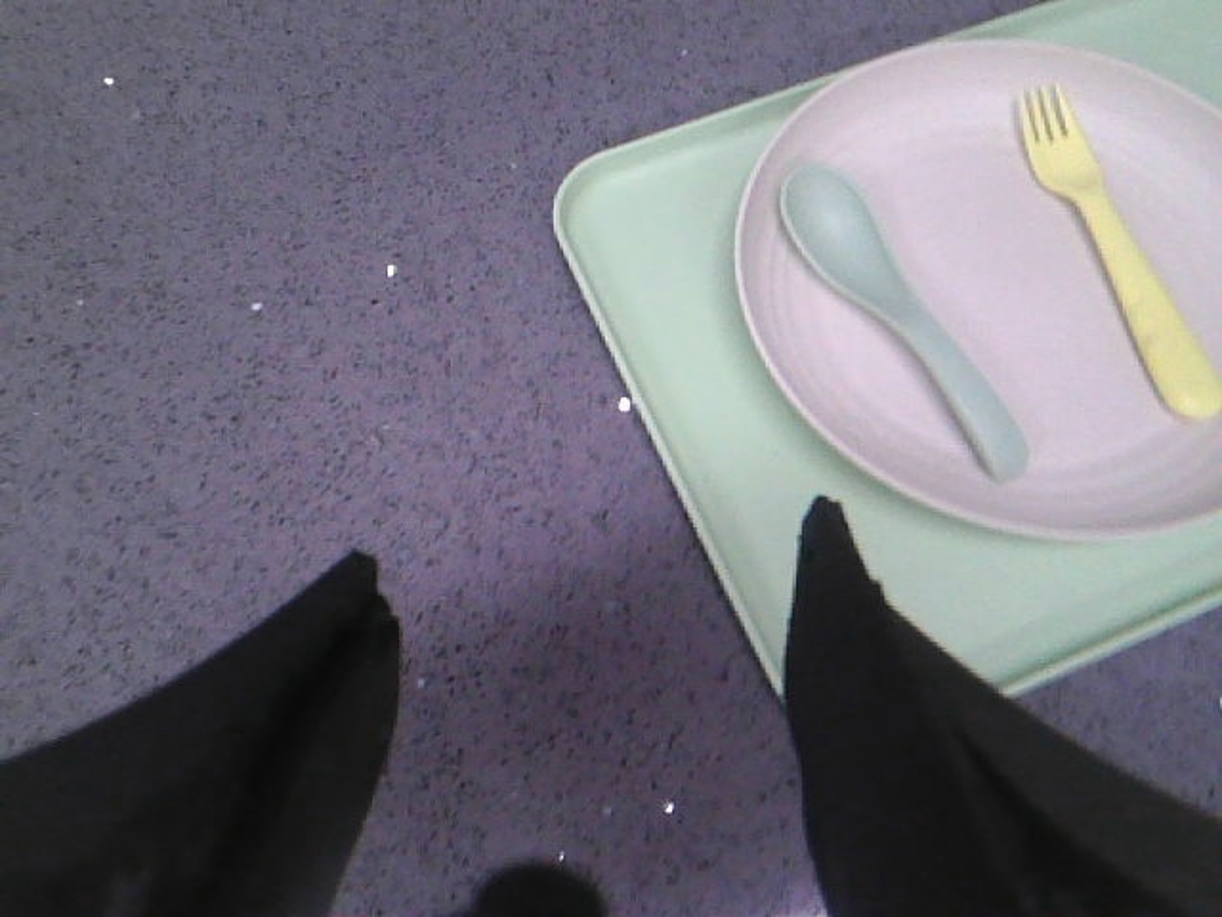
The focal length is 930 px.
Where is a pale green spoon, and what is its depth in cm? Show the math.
Position in the image: (833, 230)
Endpoints: (796, 172), (1006, 480)
Apparent span = √((1006 - 796)² + (480 - 172)²) = 373 px
Physical span ≈ 14.4 cm
Distance from the camera = focal length × physical span / apparent span = 930 × 14.4 / 373 = 35.9 cm
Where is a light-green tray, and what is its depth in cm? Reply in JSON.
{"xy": [1024, 610], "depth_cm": 32.9}
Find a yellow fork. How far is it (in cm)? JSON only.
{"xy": [1062, 161], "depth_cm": 40.3}
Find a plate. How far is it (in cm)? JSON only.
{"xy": [919, 125], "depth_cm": 41.5}
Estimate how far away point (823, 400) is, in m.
0.35
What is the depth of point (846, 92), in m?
0.40
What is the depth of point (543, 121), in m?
0.43
